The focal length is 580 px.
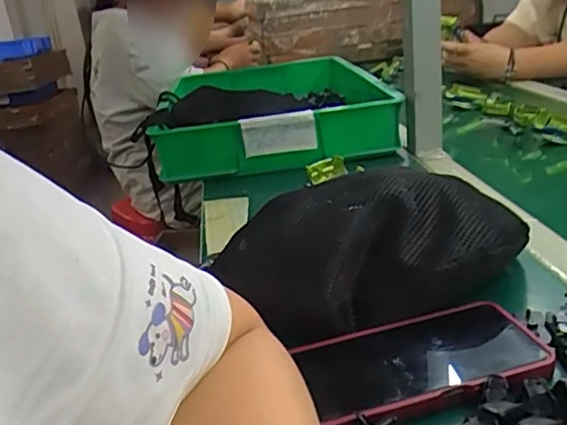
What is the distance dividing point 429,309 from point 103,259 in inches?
10.15

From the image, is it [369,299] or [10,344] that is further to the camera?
[369,299]

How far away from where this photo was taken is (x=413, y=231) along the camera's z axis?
0.429 meters

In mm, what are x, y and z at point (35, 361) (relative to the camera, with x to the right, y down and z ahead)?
(-93, 56, 217)

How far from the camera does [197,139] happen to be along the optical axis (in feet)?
2.571

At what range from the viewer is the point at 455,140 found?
113.5cm

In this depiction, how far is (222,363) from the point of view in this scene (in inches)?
11.50

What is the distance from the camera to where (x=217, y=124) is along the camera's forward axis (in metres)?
0.780

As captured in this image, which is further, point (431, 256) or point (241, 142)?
point (241, 142)

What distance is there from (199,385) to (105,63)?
3.814 feet

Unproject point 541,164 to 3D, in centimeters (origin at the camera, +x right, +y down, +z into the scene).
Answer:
(35.9, -6.7, 80.4)

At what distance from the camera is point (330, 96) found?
114.0cm

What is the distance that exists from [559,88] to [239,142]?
0.617m

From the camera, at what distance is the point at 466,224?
427mm

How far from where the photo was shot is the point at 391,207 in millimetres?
438

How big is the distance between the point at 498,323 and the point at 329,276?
127 mm

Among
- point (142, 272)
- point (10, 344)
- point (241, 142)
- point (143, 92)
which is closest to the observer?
point (10, 344)

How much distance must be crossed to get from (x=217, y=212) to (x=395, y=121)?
28.1cm

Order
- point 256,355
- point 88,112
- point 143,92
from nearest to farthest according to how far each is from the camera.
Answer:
point 256,355 → point 143,92 → point 88,112

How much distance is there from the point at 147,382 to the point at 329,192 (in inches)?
9.48

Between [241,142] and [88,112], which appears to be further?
[88,112]

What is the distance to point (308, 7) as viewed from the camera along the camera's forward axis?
1.422m

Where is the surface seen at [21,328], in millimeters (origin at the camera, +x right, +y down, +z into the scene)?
(-95, 42, 210)
